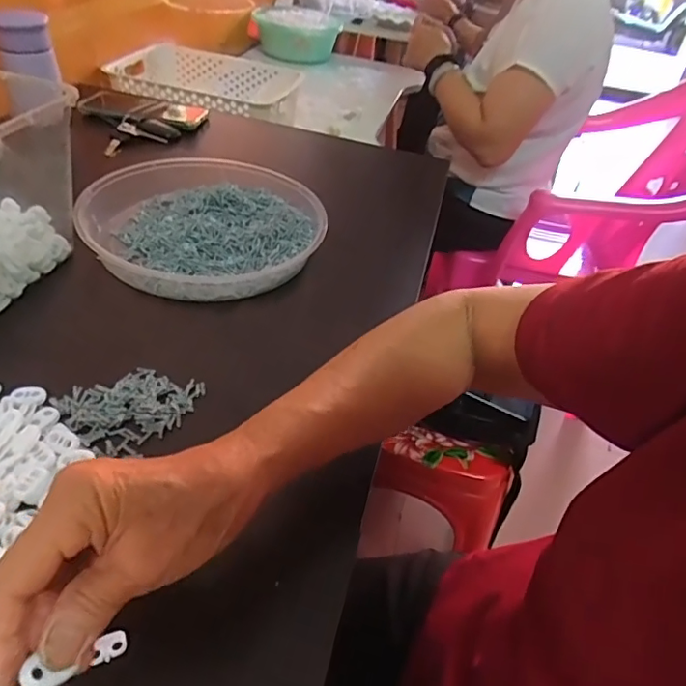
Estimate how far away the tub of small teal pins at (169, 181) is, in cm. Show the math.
Endpoints: (75, 229), (327, 229)
Real span ~ 25.2 cm
Apparent span = 327 - 75 = 252 px
Focal length ~ 540 px
Depth = focal length * real span / apparent span = 540 * 25.2 / 252 = 54.0 cm
